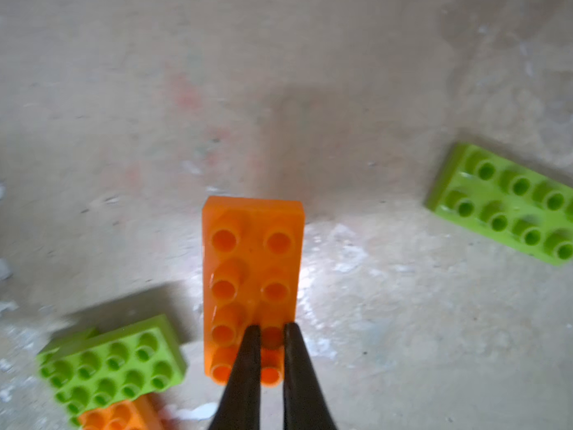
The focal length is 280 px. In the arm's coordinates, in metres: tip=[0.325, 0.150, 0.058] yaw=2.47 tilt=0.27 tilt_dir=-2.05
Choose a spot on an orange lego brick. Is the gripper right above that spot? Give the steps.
Orange lego brick: pixel (251, 261)
Going straight down, the gripper lands at: (275, 267)
Offset right in the image ≈ -0.006 m
Offset up in the image ≈ 0.028 m
Image right, in the arm's axes = (cos(yaw), sin(yaw)) = (cos(2.47), sin(2.47)) = (-0.783, 0.622)
Image up, in the arm's axes = (-sin(yaw), cos(yaw)) = (-0.622, -0.783)
Move = offset right × image right + offset up × image up = -0.006 × (-0.783, 0.622) + 0.028 × (-0.622, -0.783) = (-0.013, -0.026) m
Goal = tip + move = (0.325, 0.150) + (-0.013, -0.026) = (0.312, 0.124) m
Length of the move = √((-0.013)² + (-0.026)²) = 0.029 m
Lined up (within 0.02 m)? 0.029 ≥ 0.02, so no
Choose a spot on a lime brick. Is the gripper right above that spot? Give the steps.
Lime brick: pixel (516, 204)
Going straight down, the gripper lands at: (275, 267)
Offset right in the image ≈ 0.105 m
Offset up in the image ≈ 0.036 m
Image right, in the arm's axes = (cos(yaw), sin(yaw)) = (cos(2.47), sin(2.47)) = (-0.783, 0.622)
Image up, in the arm's axes = (-sin(yaw), cos(yaw)) = (-0.622, -0.783)
Move = offset right × image right + offset up × image up = 0.105 × (-0.783, 0.622) + 0.036 × (-0.622, -0.783) = (-0.105, 0.037) m
Goal = tip + move = (0.325, 0.150) + (-0.105, 0.037) = (0.220, 0.187) m
Length of the move = √((-0.105)² + 0.037²) = 0.111 m
Lined up (within 0.02 m)? 0.111 ≥ 0.02, so no
